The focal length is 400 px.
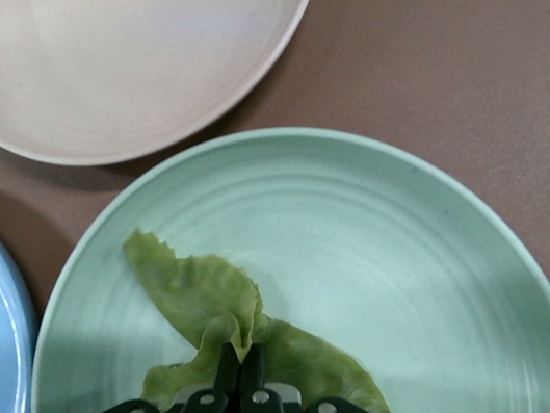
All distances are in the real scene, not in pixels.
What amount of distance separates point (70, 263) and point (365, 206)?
0.117 m

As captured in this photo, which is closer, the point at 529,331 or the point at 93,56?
the point at 529,331

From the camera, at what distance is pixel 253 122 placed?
0.595 feet

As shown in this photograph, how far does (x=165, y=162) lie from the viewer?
0.153 meters

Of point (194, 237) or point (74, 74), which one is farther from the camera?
point (74, 74)

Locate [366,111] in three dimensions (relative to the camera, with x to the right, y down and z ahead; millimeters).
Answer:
(39, -41, 174)

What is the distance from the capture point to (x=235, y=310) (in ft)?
0.505

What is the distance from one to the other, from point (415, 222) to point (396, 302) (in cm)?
3.2

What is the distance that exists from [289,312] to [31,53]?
17.5cm

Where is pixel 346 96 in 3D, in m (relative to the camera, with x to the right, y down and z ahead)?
(0.031, -0.048, 0.176)

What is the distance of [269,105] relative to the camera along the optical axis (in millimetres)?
181

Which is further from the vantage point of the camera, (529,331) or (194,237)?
(194,237)

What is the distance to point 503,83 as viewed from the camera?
0.546 ft

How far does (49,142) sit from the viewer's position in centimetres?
17.9

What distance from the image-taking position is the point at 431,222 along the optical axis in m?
0.150

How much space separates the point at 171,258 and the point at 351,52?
11.8cm

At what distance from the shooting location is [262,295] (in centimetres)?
16.6
